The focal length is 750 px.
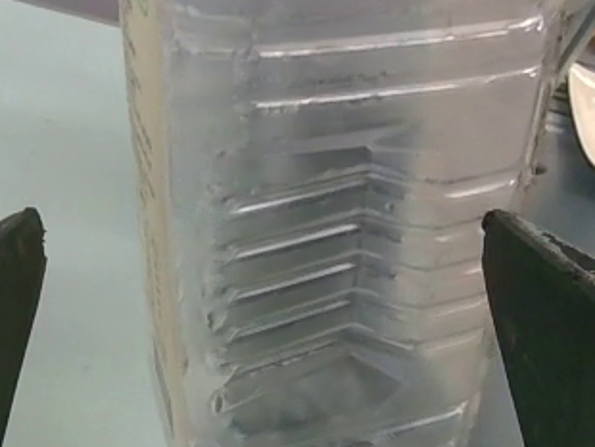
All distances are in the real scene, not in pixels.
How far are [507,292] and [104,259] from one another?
0.472m

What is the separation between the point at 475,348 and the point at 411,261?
0.040 meters

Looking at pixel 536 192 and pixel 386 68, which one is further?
pixel 536 192

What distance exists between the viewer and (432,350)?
18.7 centimetres

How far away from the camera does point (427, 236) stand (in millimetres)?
164

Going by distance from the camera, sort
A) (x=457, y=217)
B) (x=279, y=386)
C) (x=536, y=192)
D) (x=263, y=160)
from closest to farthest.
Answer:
(x=263, y=160)
(x=457, y=217)
(x=279, y=386)
(x=536, y=192)

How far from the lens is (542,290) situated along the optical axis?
120 mm

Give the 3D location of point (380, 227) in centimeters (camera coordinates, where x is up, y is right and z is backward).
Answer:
(-0.1, 1.7, -16.0)

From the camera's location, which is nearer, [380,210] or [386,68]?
[386,68]

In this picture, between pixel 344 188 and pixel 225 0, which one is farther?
pixel 344 188

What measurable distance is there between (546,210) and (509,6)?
26.25 inches

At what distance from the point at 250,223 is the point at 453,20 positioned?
5.6 cm

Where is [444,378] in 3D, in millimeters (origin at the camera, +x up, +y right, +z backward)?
(-39, 37, -196)

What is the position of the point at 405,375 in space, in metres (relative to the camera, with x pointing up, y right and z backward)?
(-0.037, 0.026, -0.190)

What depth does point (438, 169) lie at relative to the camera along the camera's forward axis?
0.154 metres

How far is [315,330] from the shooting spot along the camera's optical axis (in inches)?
6.93

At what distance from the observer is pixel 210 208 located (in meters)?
0.149

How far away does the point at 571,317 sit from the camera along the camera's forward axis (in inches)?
4.28

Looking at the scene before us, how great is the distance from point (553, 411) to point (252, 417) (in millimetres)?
88

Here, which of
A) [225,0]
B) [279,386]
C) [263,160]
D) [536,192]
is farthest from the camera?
[536,192]

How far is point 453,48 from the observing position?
0.137 m

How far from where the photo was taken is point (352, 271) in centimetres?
16.6

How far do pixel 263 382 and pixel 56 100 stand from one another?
1.799ft
